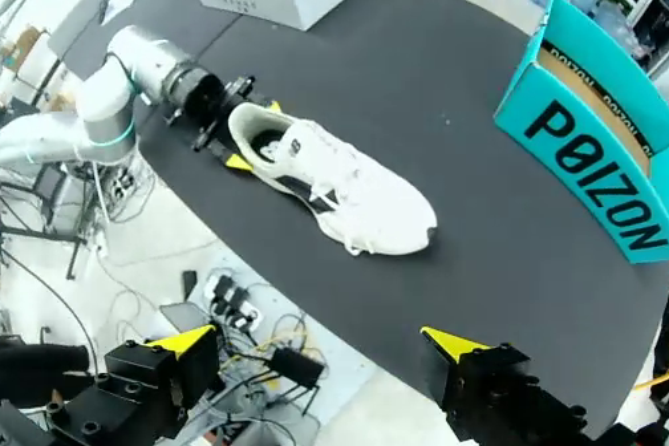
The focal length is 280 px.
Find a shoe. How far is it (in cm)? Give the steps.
Location: (363, 205)
Edge pixels: (310, 209), (351, 145)
Apparent span = sqrt((351 - 310)**2 + (209 - 145)**2) = 76 px
Actual span ~ 9.2 cm
Distance = focal length * actual span / apparent span = 280 * 9.2 / 76 = 33.9 cm
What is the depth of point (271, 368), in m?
1.012
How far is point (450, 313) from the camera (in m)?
0.344
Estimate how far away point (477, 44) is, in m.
0.380
